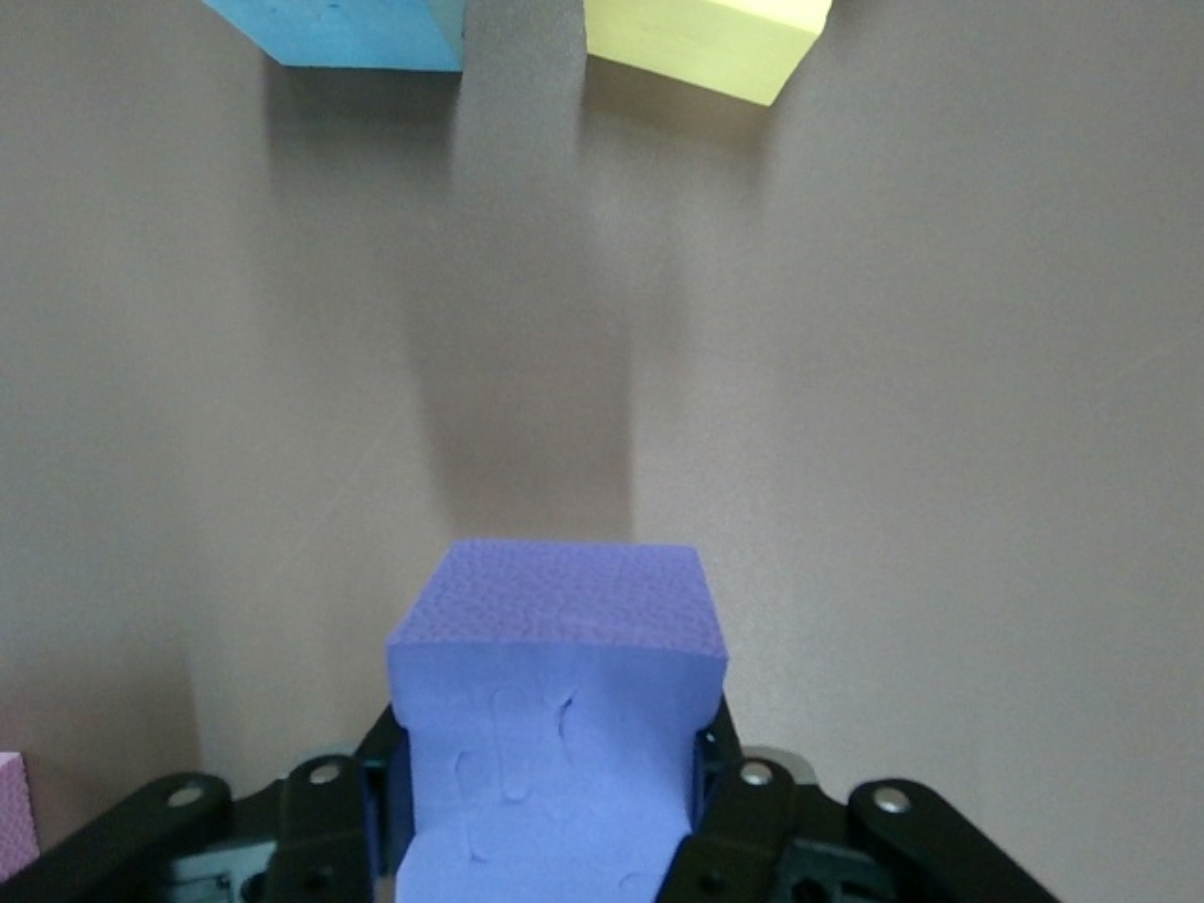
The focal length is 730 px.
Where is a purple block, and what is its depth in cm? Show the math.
Location: (557, 666)
Edge pixels: (399, 721), (708, 721)
Apparent span = 708 − 399 = 309 px
True span ≈ 5.6 cm
Distance = focal length × true span ÷ apparent span = 730 × 5.6 ÷ 309 = 13.2 cm
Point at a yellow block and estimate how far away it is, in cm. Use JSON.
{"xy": [738, 47], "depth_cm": 20.1}
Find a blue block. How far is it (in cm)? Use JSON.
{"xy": [298, 32], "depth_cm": 20.7}
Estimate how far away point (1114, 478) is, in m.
0.258
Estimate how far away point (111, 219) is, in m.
0.244
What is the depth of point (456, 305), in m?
0.249
